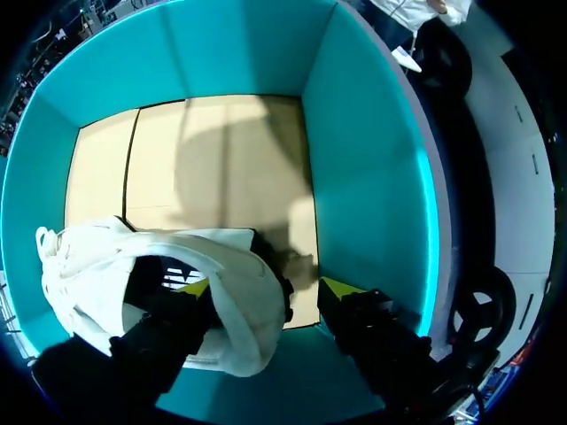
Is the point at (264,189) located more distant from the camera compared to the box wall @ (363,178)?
yes
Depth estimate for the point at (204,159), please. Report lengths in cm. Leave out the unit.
17.8
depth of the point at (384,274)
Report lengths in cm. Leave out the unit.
8.6
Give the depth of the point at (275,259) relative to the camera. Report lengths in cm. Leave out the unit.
18.0
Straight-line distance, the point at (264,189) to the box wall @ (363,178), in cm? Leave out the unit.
10.3
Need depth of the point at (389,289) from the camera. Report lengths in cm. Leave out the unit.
8.1
